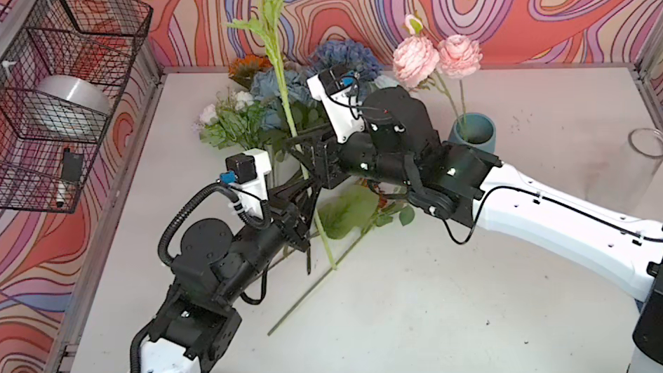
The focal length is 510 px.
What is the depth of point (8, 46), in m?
0.735
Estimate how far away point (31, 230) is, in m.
0.837
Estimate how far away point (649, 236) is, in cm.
47.5
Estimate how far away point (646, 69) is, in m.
1.285
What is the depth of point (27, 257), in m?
0.822
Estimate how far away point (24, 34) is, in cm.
75.9
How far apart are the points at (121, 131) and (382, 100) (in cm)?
79.7
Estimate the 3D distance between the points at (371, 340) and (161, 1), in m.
0.824
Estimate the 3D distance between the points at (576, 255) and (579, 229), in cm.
3.2
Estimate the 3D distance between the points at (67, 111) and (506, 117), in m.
0.838
